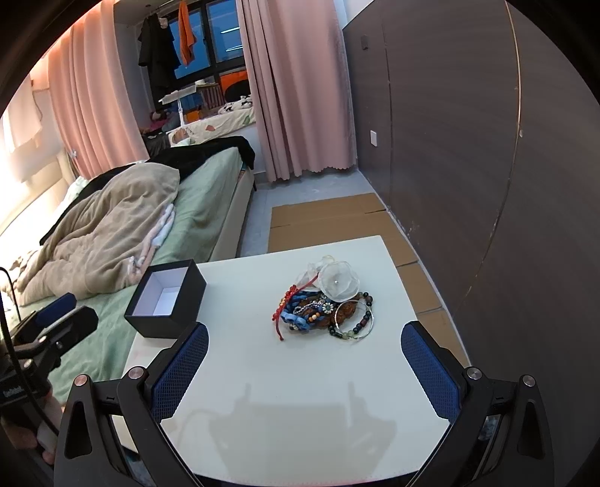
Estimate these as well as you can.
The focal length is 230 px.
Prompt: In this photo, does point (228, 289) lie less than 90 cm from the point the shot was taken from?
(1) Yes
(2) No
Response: 1

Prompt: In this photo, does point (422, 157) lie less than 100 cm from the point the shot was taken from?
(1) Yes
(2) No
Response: 1

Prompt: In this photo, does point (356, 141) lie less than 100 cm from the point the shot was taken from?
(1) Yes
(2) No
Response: 2

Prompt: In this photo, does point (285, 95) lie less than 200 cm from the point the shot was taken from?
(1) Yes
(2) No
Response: 1

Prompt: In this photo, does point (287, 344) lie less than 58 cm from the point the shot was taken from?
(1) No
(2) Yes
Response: 2

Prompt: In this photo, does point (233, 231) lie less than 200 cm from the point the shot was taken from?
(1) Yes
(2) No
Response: 1

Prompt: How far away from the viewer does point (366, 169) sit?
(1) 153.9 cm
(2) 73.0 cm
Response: 1

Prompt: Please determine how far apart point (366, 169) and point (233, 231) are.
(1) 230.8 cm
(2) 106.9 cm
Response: 2

